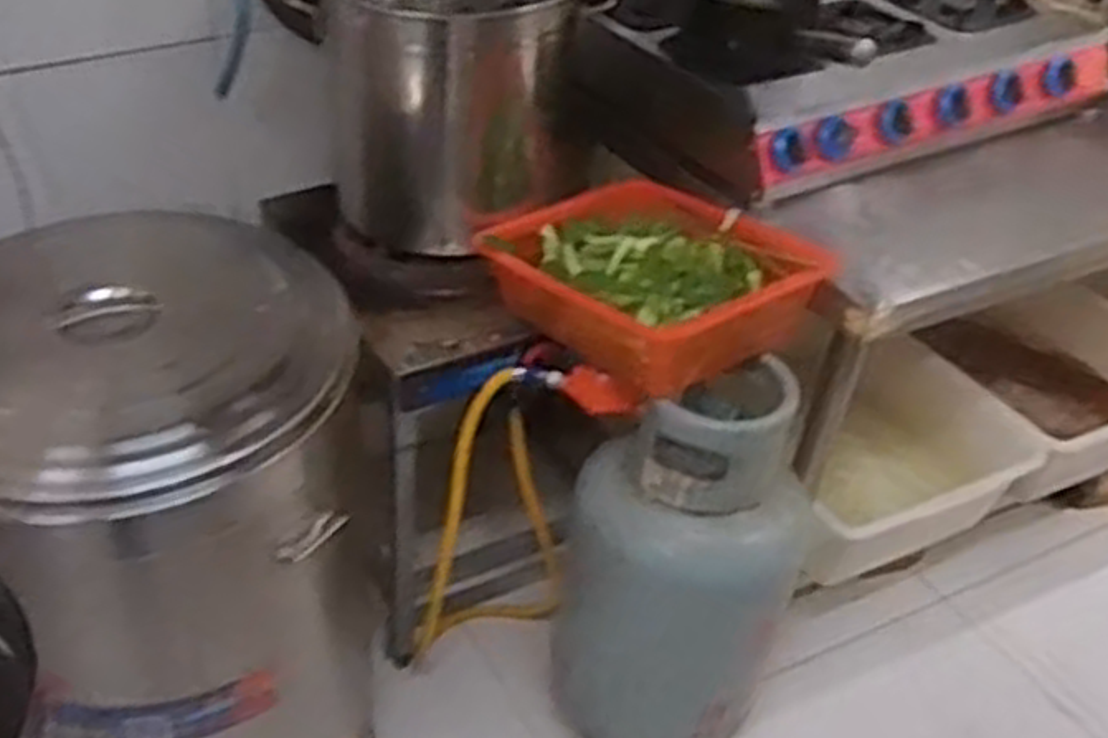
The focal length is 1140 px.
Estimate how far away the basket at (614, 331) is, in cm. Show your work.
Edges: (567, 391), (836, 259)
True span: about 39.3 cm
Apparent span = sqrt((836 - 567)^2 + (391 - 259)^2) = 300 px
Depth = focal length * true span / apparent span = 1140 * 39.3 / 300 = 149.3 cm
